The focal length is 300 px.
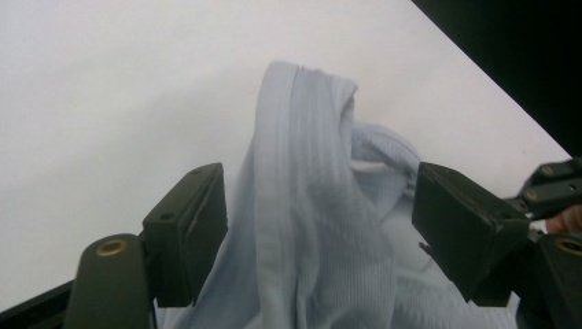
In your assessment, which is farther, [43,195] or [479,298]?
[43,195]

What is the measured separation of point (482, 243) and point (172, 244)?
0.072 m

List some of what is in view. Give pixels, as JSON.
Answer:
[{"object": "garment", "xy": [309, 206]}]

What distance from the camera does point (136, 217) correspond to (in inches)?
7.25

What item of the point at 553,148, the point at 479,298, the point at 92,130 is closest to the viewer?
the point at 479,298

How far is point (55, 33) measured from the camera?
8.56 inches

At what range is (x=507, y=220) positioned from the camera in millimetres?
66

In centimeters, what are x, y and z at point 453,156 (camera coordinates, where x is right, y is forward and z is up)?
(17.9, 32.7, 0.9)

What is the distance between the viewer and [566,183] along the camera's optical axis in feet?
0.637

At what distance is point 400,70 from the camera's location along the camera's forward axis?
361mm

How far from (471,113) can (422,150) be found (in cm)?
12.3

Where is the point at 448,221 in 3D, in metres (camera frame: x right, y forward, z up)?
(0.044, 0.083, -0.016)

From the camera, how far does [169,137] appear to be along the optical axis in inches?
8.46

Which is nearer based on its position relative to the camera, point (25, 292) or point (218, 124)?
point (25, 292)

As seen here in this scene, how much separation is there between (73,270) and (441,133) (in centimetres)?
35.1

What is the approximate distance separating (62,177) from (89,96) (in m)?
0.062

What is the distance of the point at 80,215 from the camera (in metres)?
0.173

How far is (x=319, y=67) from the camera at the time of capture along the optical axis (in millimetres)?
310
